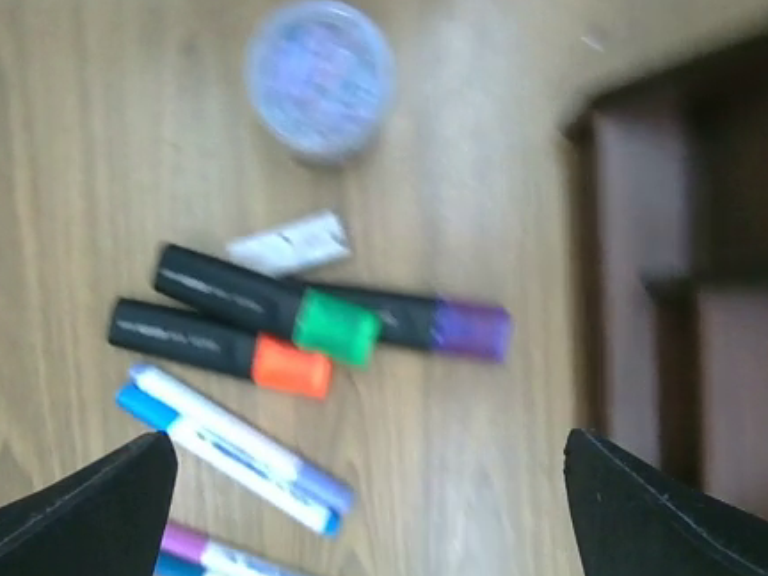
In the gripper's forward direction, the gap from the tips to the small white eraser located at (312, 242) measures 17cm.
The side of the gripper that the small white eraser located at (312, 242) is on is the left.
To grasp the purple marker located at (434, 324), the jaws have to slide right.
